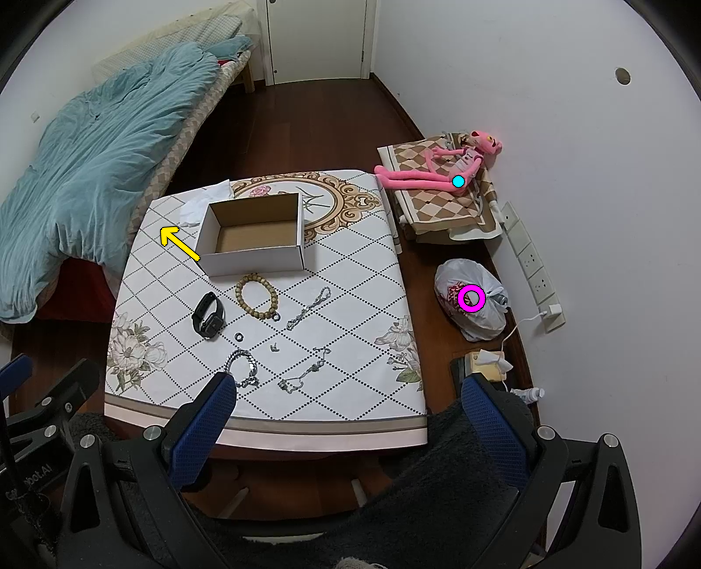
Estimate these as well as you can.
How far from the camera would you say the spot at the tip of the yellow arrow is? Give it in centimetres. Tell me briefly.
It's about 48.5 cm away.
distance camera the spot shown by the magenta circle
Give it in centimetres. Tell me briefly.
I'd say 73.6 cm.
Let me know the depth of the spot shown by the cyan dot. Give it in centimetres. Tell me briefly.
Roughly 75.4 cm from the viewpoint.
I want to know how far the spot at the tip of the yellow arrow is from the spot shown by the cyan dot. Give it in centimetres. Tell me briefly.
The distance is about 83.7 cm.
